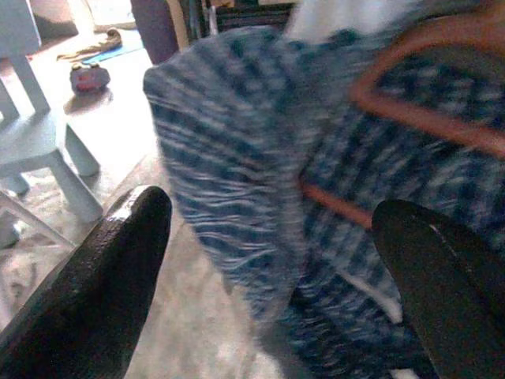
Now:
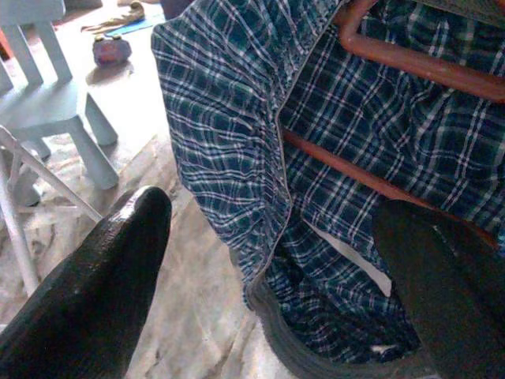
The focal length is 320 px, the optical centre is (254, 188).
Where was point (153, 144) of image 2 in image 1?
[138, 172]
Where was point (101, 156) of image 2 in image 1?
[83, 188]
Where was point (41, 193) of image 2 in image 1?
[20, 231]
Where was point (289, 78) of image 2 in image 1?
moved
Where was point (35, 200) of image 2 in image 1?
[14, 239]
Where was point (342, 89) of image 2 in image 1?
moved
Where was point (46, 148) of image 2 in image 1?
[24, 181]
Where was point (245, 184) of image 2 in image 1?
moved
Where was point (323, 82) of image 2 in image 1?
moved
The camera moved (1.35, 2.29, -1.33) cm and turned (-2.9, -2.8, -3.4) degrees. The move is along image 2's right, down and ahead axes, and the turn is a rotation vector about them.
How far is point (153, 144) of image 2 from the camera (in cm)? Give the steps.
In image 1: (138, 172)
Lens distortion: small
Without the rotation = (138, 172) rotated by (2.9, 2.8, 3.4) degrees = (157, 150)
Parallax in y = 150 − 144 = 6 px, too small to triangulate
Estimated depth ≈ 114.7 cm
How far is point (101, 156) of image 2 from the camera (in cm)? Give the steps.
In image 1: (83, 188)
Lens distortion: small
Without the rotation = (83, 188) rotated by (2.9, 2.8, 3.4) degrees = (103, 163)
Parallax in y = 163 − 156 = 7 px, too small to triangulate
Estimated depth ≈ 98.6 cm
